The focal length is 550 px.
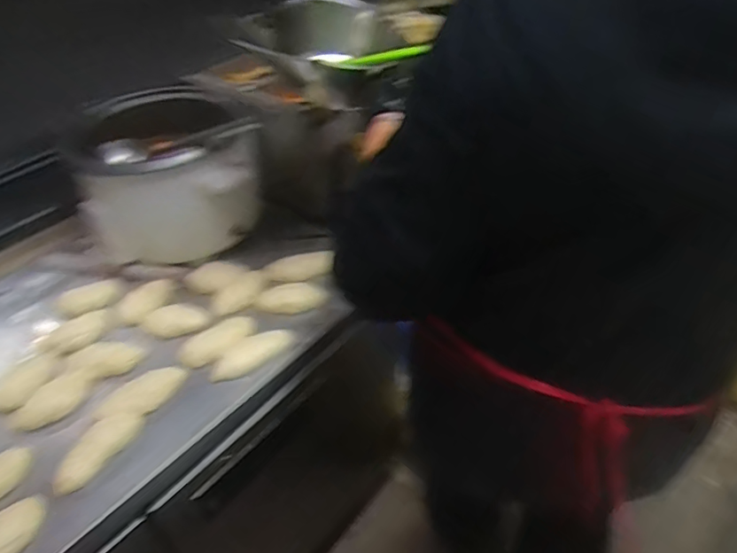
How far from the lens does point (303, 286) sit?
0.97 metres

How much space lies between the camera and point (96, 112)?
0.78m

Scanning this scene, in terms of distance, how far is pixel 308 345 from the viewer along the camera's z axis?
35.80 inches

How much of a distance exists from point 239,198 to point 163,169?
167 mm

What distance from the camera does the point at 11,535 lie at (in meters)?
0.66

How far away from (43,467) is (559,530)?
1.01m

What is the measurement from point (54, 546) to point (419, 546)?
840mm

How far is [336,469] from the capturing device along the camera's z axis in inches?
43.21

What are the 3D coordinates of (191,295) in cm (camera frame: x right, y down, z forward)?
(-32.2, 3.5, 100.6)

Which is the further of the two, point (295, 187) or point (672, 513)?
point (672, 513)

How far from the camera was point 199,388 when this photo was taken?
2.760ft

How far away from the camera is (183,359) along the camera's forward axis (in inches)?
34.20

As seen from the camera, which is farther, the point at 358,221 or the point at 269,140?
the point at 269,140

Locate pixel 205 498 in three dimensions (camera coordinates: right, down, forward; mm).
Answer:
(-250, 339, 844)

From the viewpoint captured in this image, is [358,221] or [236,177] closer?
[358,221]

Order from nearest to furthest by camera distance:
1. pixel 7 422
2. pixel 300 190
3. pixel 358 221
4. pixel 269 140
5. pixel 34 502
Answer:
pixel 358 221 < pixel 34 502 < pixel 7 422 < pixel 269 140 < pixel 300 190

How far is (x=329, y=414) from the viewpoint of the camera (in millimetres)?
1018

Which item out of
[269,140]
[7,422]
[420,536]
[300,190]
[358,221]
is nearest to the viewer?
[358,221]

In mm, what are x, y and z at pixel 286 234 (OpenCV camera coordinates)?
(-168, -86, 1129)

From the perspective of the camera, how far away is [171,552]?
0.82 meters

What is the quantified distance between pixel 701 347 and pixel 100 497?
0.74 metres

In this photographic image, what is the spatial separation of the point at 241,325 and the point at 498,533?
0.78 m

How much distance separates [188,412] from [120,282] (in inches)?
13.85
